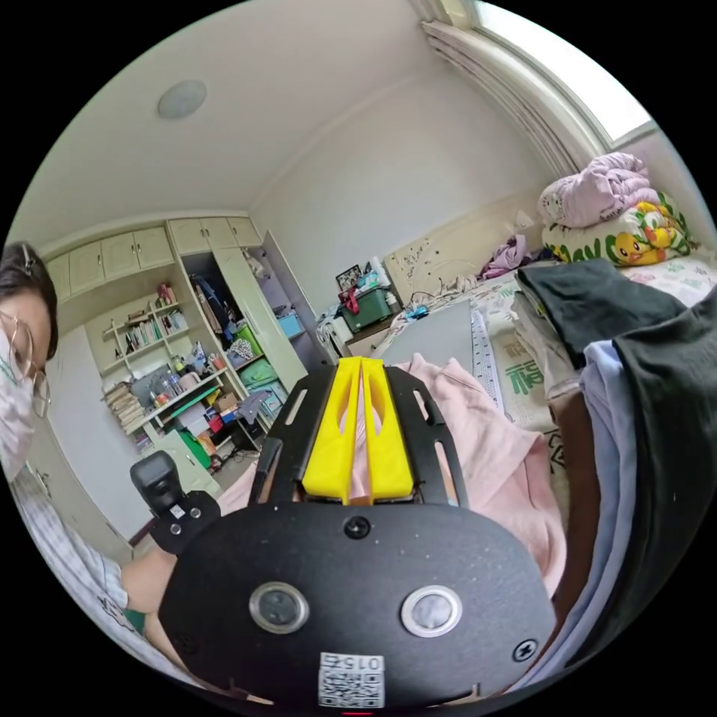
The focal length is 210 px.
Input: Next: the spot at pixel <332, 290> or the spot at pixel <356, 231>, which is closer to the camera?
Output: spot at pixel <356, 231>
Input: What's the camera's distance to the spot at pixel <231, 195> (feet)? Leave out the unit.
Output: 7.2
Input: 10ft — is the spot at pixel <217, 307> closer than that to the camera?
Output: Yep.
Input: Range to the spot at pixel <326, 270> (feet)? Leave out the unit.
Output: 8.6
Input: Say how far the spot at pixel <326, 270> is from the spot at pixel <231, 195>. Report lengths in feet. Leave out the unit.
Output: 6.2
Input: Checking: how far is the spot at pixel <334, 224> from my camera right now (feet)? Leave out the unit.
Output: 7.7
